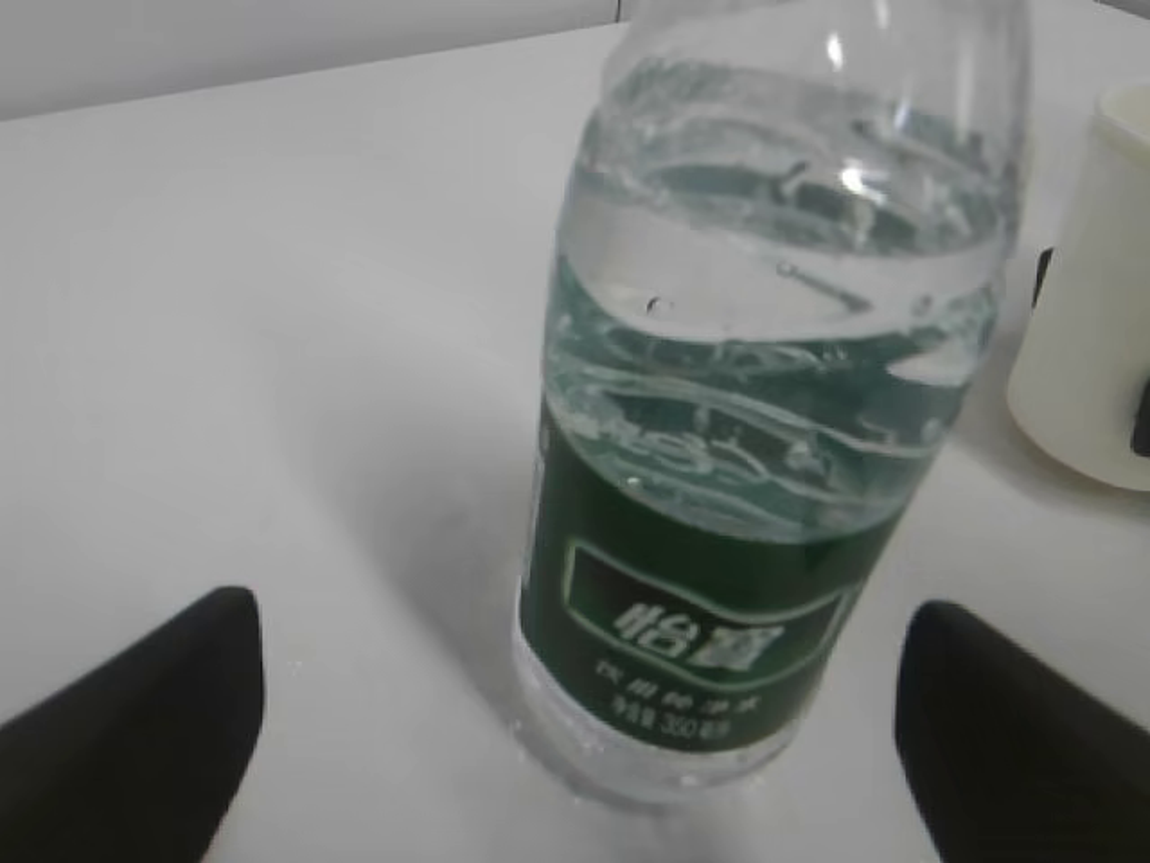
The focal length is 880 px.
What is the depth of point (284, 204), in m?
0.287
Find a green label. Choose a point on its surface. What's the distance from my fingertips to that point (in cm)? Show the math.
Where the fingertips would meet: at (596, 644), depth ≈ 12.0 cm
Green label: at (692, 637), depth ≈ 11.6 cm
Ahead = object depth - fingertip depth = 11.6 - 12.0 = -0.4 cm
Right of the fingertips ≈ 1.3 cm
Down from the fingertips ≈ -0.2 cm
Straight-line distance = √(ahead² + right² + down²) = √((-0.4)² + 1.3² + (-0.2)²) = 1.4 cm
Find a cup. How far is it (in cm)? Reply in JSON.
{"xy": [1080, 382], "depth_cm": 20.5}
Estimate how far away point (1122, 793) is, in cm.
7.6
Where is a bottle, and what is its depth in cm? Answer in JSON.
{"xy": [676, 457], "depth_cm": 10.4}
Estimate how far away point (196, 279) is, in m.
0.248
